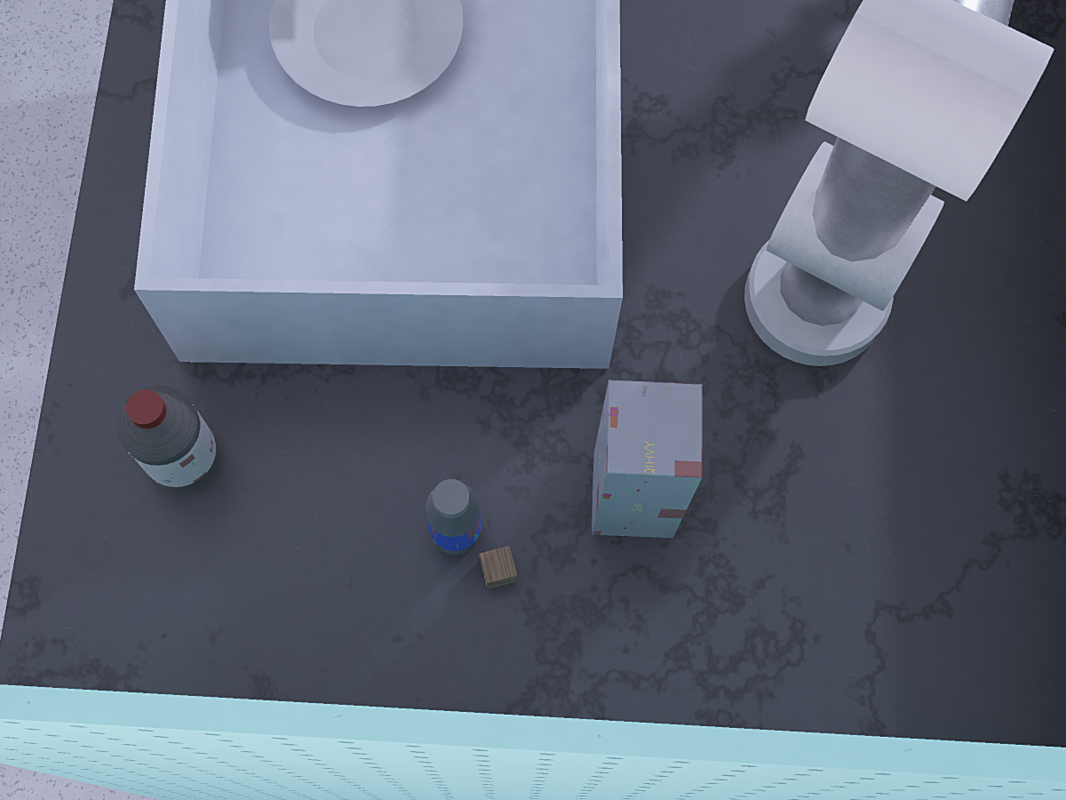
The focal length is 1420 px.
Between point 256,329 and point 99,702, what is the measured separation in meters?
0.457

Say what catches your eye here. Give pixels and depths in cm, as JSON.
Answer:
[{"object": "box", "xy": [647, 458], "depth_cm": 108.3}]

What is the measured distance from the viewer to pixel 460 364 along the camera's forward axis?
4.320 feet

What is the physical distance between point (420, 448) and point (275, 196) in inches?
11.53

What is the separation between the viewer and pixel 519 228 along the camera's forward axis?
1.366 m

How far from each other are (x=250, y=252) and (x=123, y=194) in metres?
0.142

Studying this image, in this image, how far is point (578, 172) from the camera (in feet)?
4.548

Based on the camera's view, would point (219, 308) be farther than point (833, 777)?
Yes

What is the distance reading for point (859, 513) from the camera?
128.4 centimetres

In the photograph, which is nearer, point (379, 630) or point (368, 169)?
point (379, 630)

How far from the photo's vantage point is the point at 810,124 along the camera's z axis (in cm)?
141.1

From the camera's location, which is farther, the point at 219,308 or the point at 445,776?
the point at 219,308

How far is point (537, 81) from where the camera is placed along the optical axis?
4.653 ft

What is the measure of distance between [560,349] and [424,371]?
135 millimetres

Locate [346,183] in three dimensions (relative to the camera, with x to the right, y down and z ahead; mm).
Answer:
(-182, -211, 1378)

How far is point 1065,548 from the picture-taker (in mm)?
1277

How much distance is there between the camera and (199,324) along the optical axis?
123.0 cm

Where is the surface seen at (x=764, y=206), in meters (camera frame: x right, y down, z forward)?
(0.226, -0.188, 1.381)
